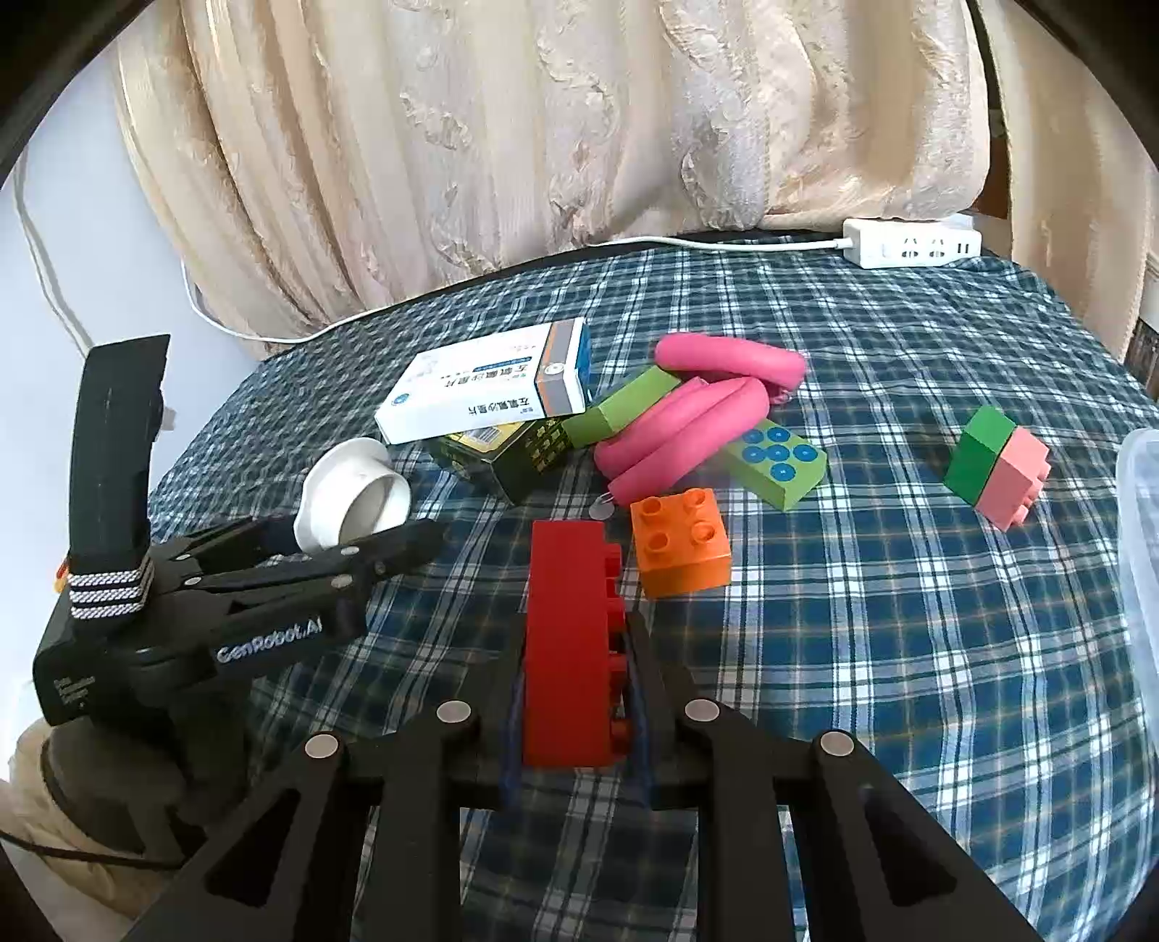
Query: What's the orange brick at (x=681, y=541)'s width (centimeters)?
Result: Looks like 3.1cm.
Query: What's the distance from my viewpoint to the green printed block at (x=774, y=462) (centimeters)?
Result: Approximately 16.5cm.
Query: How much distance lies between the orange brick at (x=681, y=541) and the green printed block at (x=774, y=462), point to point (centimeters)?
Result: Roughly 5.4cm in a straight line.
